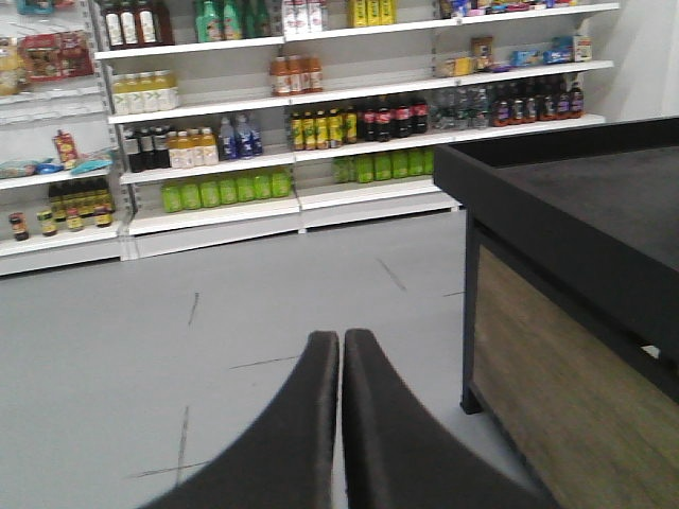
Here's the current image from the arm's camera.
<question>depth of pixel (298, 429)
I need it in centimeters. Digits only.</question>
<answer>7.7</answer>
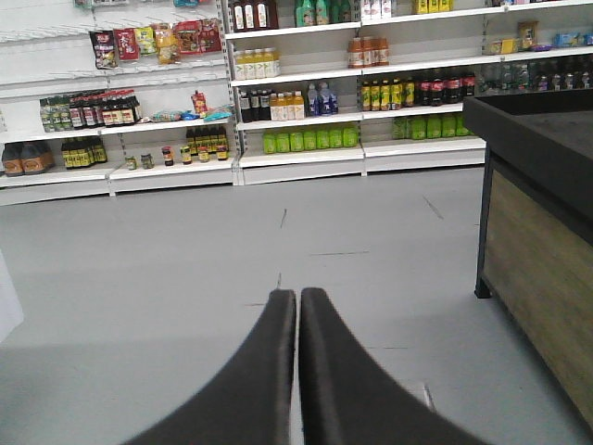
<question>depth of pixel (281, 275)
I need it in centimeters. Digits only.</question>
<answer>201.8</answer>
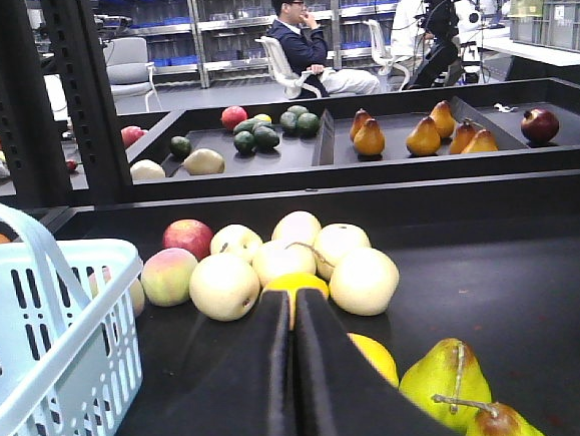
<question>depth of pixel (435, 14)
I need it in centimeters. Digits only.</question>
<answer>220.1</answer>
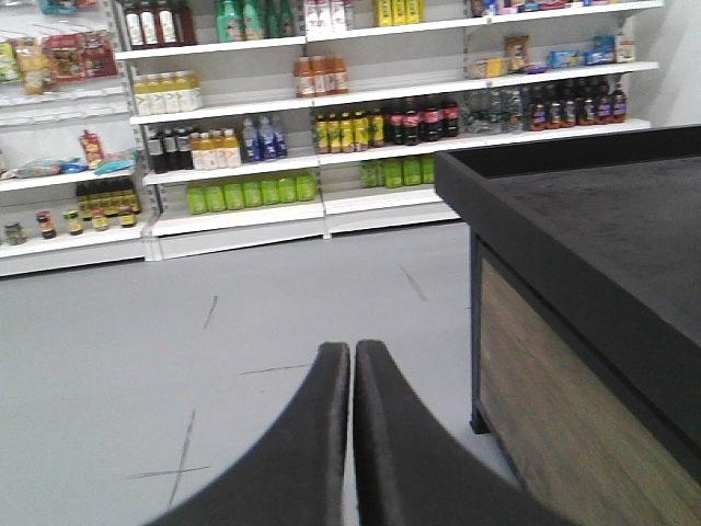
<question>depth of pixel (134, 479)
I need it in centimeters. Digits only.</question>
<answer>139.3</answer>
